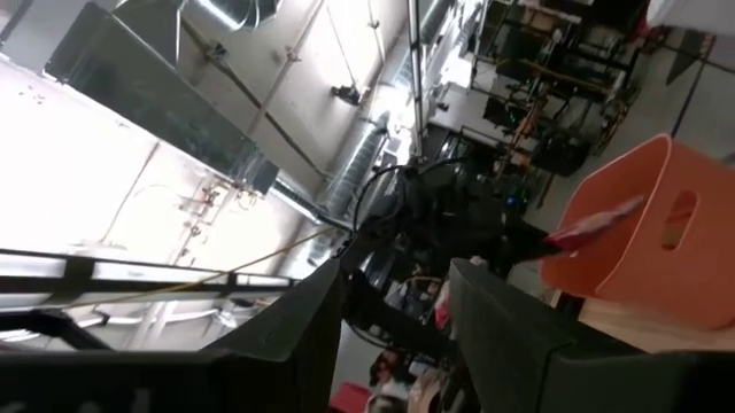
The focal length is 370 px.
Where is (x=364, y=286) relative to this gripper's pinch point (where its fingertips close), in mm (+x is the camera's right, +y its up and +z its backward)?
(-12, -139, -648)

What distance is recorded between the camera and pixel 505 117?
4636 mm

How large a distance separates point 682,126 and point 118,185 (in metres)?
3.568

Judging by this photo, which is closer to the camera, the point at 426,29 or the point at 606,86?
the point at 606,86

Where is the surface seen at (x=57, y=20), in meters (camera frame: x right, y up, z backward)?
(-1.220, 0.752, -1.459)

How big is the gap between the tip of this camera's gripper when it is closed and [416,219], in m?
0.422

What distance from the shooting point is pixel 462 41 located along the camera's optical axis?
5067mm

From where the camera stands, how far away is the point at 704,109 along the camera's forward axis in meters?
2.182

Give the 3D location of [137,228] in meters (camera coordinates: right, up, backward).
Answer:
(-1.557, -0.136, -2.517)

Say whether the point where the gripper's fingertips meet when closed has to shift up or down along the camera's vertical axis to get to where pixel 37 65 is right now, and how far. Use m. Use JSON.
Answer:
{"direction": "up", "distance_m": 0.584}

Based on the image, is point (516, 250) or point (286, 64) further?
point (286, 64)

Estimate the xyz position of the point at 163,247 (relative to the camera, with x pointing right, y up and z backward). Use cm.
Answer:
(-151.1, -28.7, -276.6)

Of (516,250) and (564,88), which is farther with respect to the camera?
(564,88)

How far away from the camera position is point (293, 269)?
4.420m

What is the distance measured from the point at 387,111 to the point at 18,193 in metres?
4.007

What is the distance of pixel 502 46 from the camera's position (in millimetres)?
4012

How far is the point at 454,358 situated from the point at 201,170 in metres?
2.606

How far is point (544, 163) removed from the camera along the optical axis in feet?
13.911

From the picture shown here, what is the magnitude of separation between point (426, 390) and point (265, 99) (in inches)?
103.95

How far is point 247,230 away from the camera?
3.547 meters

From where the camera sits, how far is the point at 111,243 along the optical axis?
93.45 inches

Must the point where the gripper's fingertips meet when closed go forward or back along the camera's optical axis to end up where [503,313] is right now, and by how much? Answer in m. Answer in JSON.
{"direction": "back", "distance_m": 0.037}

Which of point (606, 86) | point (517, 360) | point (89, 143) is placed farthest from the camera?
point (606, 86)

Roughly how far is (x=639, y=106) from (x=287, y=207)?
3.443 meters

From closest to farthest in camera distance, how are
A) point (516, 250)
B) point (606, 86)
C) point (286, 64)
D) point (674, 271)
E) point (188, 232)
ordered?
point (674, 271) → point (516, 250) → point (188, 232) → point (286, 64) → point (606, 86)

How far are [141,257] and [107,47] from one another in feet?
5.165

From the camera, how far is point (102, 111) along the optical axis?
5.453 ft
